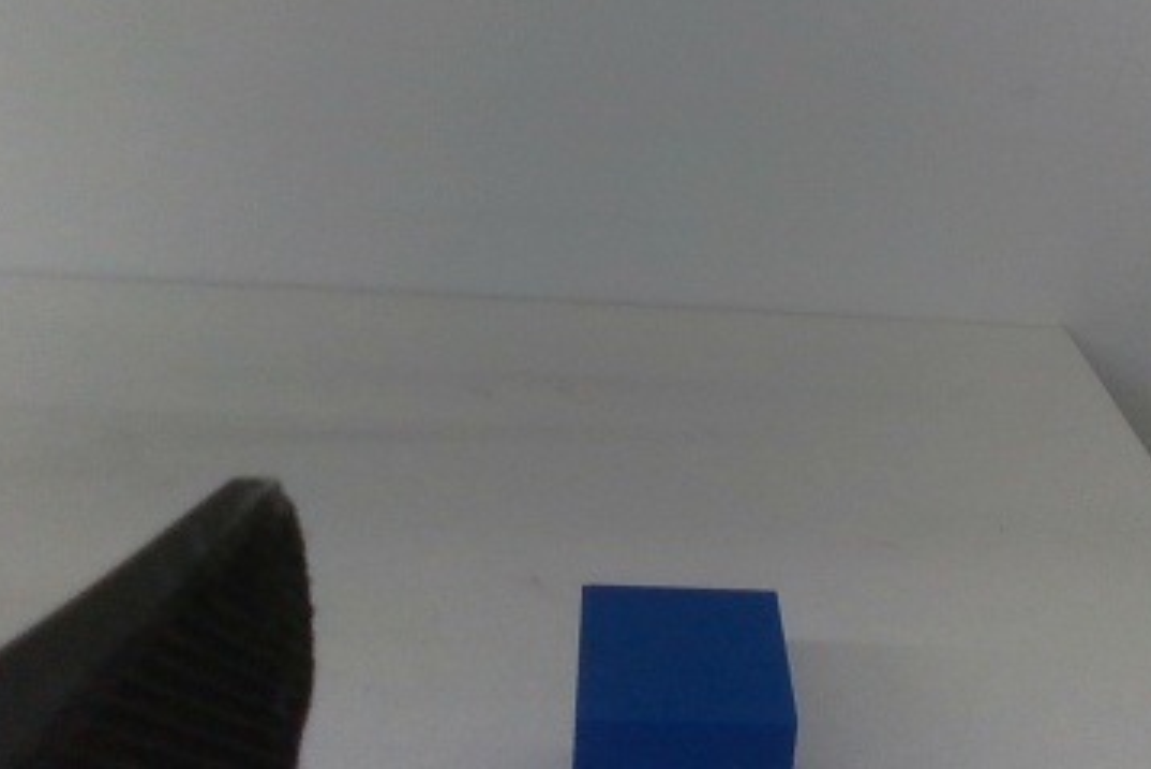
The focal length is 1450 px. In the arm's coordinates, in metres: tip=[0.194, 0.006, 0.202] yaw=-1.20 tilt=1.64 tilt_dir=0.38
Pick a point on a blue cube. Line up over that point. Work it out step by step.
Blue cube: pixel (686, 693)
Where the gripper would land: below the image
Offset right in the image ≈ 0.006 m
Offset up in the image ≈ 0.183 m
Image right, in the arm's axes = (cos(yaw), sin(yaw)) = (cos(-1.20), sin(-1.20)) = (0.362, -0.932)
Image up, in the arm's axes = (-sin(yaw), cos(yaw)) = (0.932, 0.362)
Move = offset right × image right + offset up × image up = 0.006 × (0.362, -0.932) + 0.183 × (0.932, 0.362) = (0.173, 0.061) m
Goal = tip + move = (0.194, 0.006) + (0.173, 0.061) = (0.367, 0.067) m
Distance to move = √(0.173² + 0.061²) = 0.183 m
Already lined up (within 0.02 m)? 0.183 ≥ 0.02, so no
